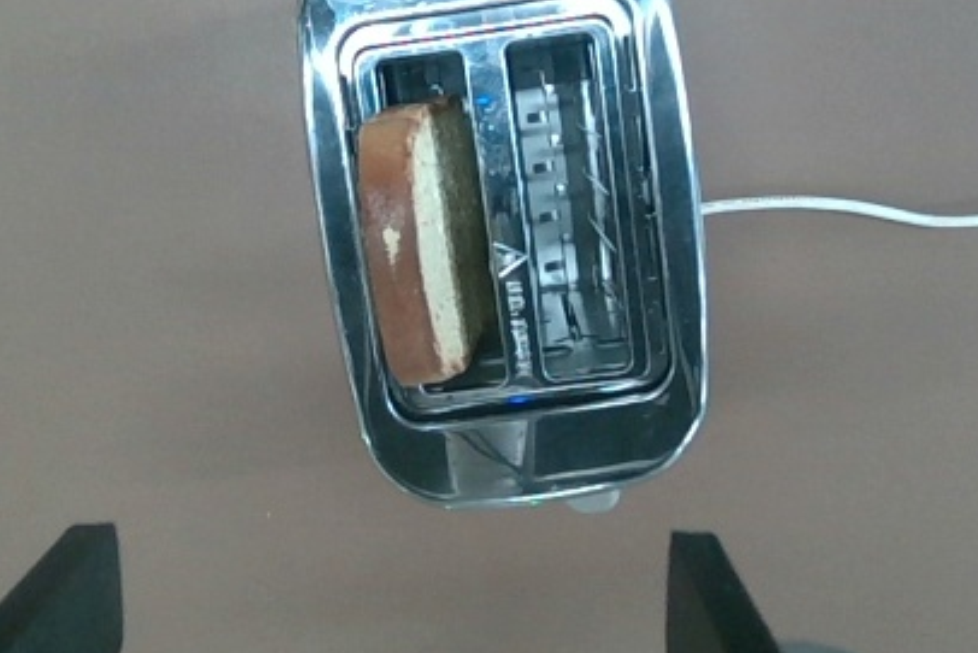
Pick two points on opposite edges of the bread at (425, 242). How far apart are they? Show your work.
Real span: about 10.4 cm
Edges: (406, 104), (445, 378)
Apparent span = sqrt((445 - 406)^2 + (378 - 104)^2) = 277 px
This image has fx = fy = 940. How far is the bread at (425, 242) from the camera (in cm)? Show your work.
Depth = focal length * real span / apparent span = 940 * 10.4 / 277 = 35.3 cm
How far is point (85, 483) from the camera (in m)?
0.59
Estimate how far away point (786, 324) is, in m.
0.57
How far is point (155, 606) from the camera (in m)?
0.60
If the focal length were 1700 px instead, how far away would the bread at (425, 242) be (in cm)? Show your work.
Depth = focal length * real span / apparent span = 1700 * 10.4 / 277 = 63.8 cm
